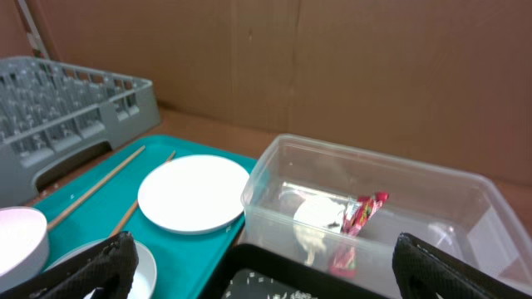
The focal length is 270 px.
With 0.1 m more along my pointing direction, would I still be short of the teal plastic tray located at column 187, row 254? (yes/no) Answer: yes
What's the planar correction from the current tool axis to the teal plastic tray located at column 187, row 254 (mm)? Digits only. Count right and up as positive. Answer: -104, -209
